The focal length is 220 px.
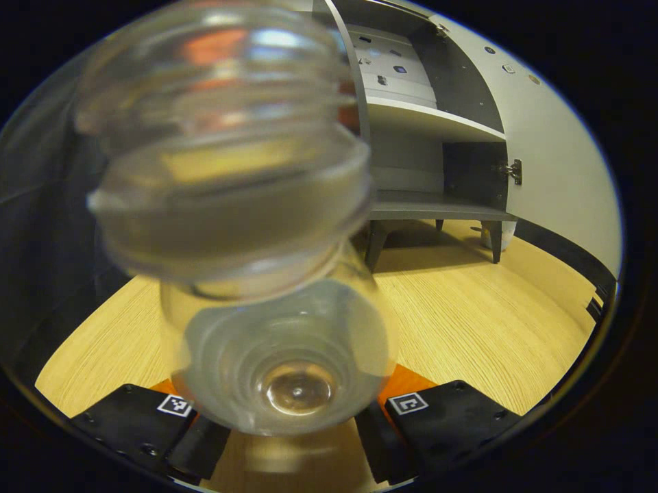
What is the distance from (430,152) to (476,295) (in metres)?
0.481

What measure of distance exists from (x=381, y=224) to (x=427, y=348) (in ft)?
0.705

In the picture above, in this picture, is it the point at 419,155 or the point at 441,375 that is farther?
the point at 419,155

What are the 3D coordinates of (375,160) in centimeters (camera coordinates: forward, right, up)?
(54.6, 13.5, 26.2)

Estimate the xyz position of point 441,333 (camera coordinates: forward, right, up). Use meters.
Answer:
(0.229, 0.146, -0.120)

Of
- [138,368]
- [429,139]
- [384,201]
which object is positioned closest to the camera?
[138,368]

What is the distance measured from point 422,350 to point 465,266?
28.7 centimetres

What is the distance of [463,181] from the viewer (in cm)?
51.0

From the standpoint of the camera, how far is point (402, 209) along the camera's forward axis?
0.315 m

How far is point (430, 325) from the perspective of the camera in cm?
24.7

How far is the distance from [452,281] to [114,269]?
0.980 metres

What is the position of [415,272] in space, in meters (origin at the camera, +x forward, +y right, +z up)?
(0.388, 0.165, -0.053)

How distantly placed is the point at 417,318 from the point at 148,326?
0.372 m

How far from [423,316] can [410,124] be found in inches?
16.76

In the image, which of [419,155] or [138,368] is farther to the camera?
[419,155]

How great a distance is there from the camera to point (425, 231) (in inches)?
24.64

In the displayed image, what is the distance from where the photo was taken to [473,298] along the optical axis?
0.965 ft

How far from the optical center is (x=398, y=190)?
0.583 metres

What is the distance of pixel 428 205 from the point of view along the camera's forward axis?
13.96 inches

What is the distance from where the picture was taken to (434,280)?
35.6cm

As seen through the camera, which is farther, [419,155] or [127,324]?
[419,155]

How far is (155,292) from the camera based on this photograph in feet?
0.964

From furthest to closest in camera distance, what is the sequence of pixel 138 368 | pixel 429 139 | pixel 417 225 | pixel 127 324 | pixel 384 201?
pixel 417 225, pixel 429 139, pixel 384 201, pixel 127 324, pixel 138 368
